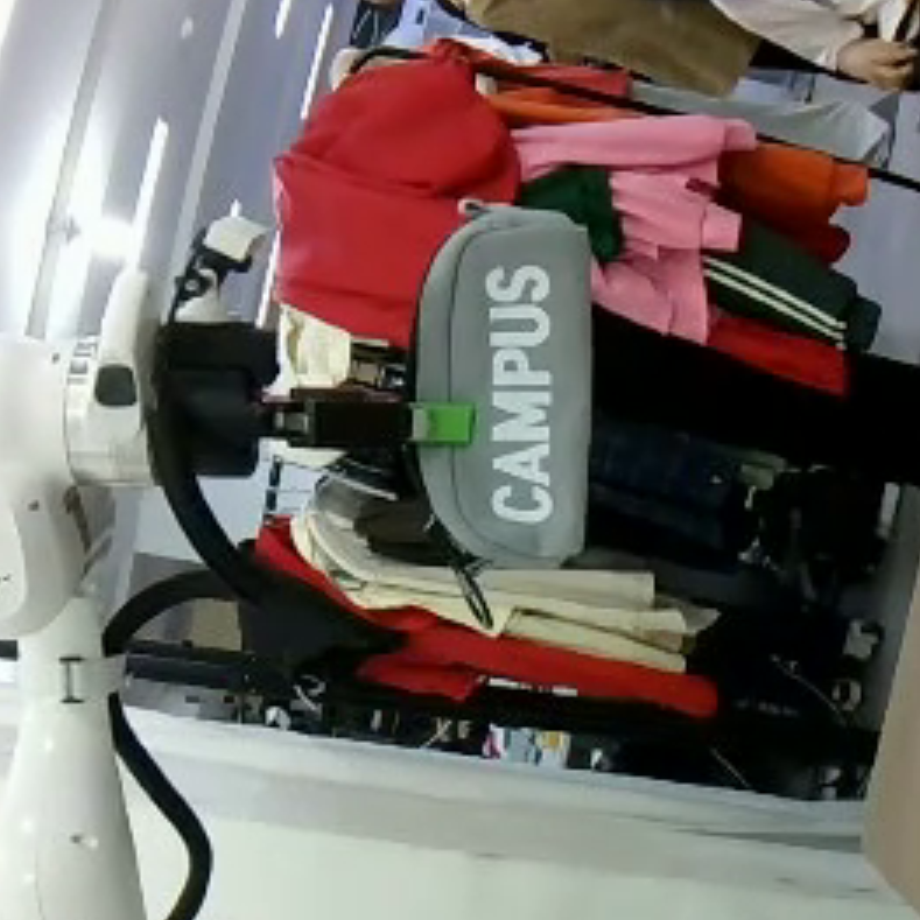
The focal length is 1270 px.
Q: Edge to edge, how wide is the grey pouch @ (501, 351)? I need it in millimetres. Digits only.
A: 101
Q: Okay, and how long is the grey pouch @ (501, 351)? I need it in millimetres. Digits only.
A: 206
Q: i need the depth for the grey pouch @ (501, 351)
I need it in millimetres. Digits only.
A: 711
